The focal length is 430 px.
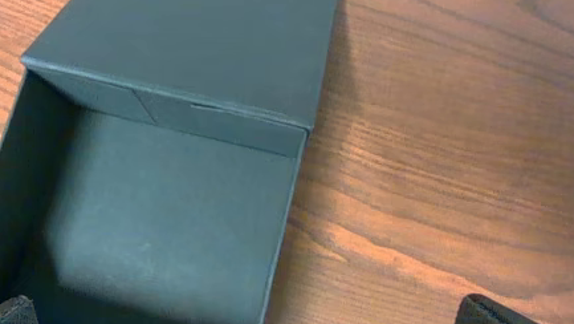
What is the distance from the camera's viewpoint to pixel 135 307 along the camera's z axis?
318mm

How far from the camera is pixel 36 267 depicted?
1.047 feet

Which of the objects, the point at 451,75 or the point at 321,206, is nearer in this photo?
the point at 321,206

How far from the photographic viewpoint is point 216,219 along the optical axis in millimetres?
335

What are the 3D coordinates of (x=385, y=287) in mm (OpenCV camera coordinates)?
(74, 95, 334)

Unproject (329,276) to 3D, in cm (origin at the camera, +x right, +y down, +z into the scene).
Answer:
(3.2, 8.8, 33.3)

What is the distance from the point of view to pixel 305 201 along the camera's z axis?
344 millimetres

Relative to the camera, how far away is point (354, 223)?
0.343 m

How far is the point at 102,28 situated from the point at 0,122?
13.5cm

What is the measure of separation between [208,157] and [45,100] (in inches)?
5.07

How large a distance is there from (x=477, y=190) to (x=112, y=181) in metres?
0.291

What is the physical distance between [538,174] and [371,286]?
15.9 cm

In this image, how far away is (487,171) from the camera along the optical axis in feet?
1.171

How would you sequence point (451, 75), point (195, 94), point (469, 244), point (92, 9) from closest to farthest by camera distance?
point (195, 94) → point (92, 9) → point (469, 244) → point (451, 75)

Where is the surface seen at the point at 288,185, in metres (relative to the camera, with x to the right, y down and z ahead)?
(0.000, 0.018, 0.343)

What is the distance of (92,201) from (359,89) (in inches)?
9.34

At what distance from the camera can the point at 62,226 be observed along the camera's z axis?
32.7 cm

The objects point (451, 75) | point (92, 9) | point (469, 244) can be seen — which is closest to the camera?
point (92, 9)

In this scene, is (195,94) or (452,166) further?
(452,166)

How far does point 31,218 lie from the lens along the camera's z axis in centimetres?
31.4

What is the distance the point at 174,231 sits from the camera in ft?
1.088

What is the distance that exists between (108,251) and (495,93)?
33.8 cm

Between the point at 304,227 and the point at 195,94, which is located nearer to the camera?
the point at 195,94
